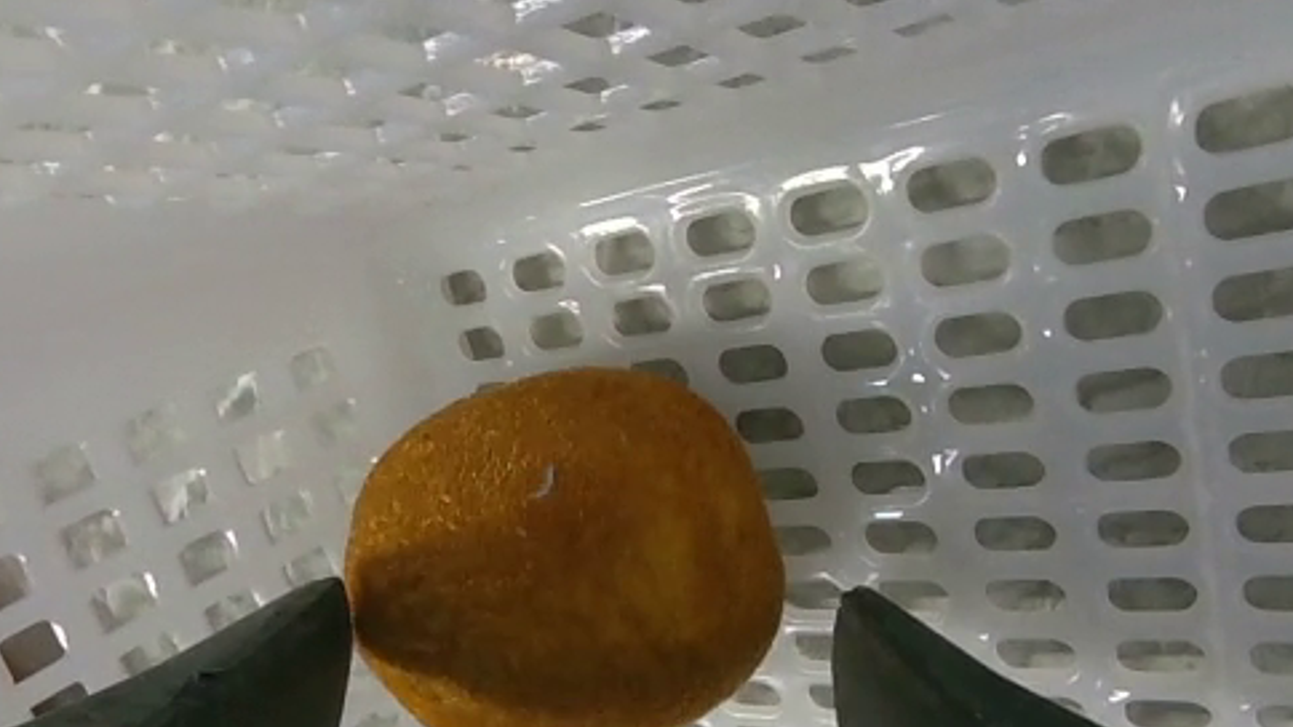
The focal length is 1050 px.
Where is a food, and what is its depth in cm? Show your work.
Pixel: (567, 575)
Edges: (355, 635), (762, 506)
Size in the image = sqrt((762 - 355)^2 + (635 - 506)^2) = 427 px
True size ≈ 6.1 cm
Depth = focal length * true size / size in the image = 1050 * 6.1 / 427 = 15.0 cm
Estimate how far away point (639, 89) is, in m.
0.11
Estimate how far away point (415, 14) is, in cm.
8.2
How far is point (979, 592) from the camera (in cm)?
14.9
